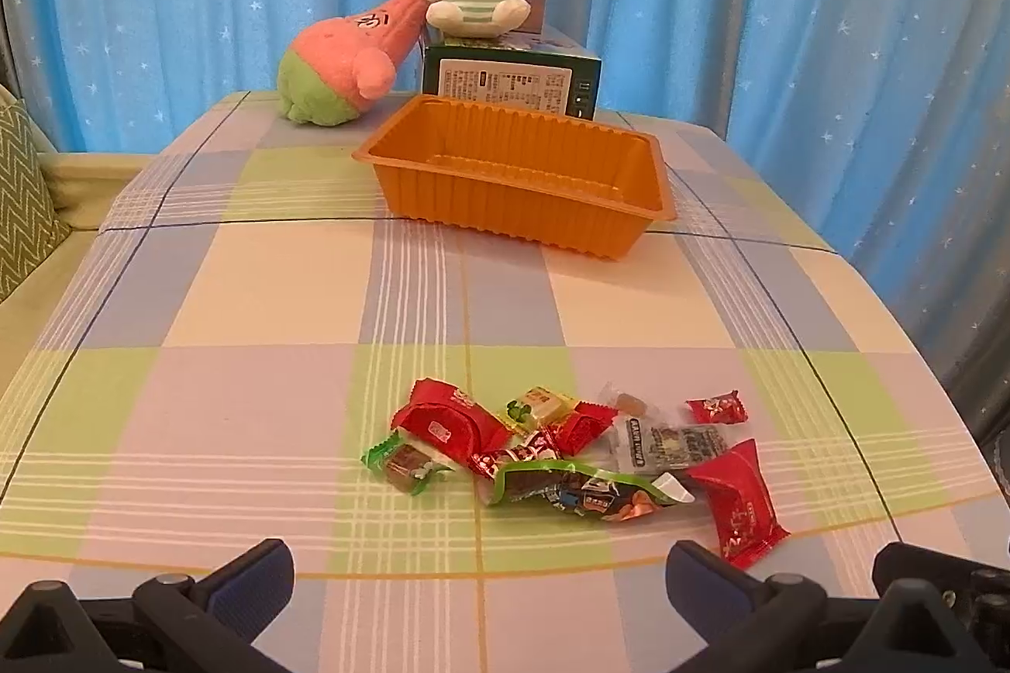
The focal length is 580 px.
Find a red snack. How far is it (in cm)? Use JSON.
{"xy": [739, 496], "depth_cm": 29.1}
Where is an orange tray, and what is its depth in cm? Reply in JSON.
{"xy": [614, 170], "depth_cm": 58.7}
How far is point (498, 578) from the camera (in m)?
0.286
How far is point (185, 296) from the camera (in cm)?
41.2
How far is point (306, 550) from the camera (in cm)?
28.5
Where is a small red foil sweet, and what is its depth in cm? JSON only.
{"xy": [438, 415], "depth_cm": 33.1}
